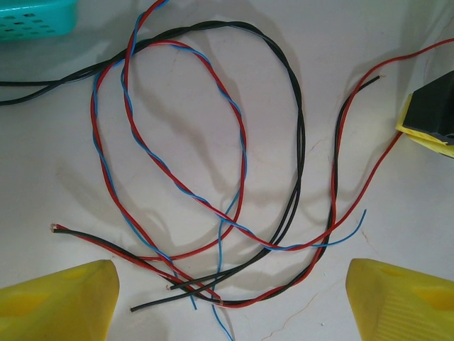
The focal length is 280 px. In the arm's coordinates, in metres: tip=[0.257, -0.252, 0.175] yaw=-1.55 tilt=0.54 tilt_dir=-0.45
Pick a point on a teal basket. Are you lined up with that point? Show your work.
Teal basket: pixel (25, 19)
Going straight down, the gripper lands at: (185, 215)
Error right in the image ≈ -0.100 m
Error up in the image ≈ 0.129 m
Image right, in the arm's axes = (cos(yaw), sin(yaw)) = (cos(-1.55), sin(-1.55)) = (0.021, -1.000)
Image up, in the arm's axes = (-sin(yaw), cos(yaw)) = (1.000, 0.021)
Move = error right × image right + error up × image up = -0.100 × (0.021, -1.000) + 0.129 × (1.000, 0.021) = (0.127, 0.103) m
Target = tip + move = (0.257, -0.252) + (0.127, 0.103) = (0.384, -0.149) m
Length of the move = √(0.127² + 0.103²) = 0.164 m
Lined up (within 0.02 m)? 0.164 ≥ 0.02, so no
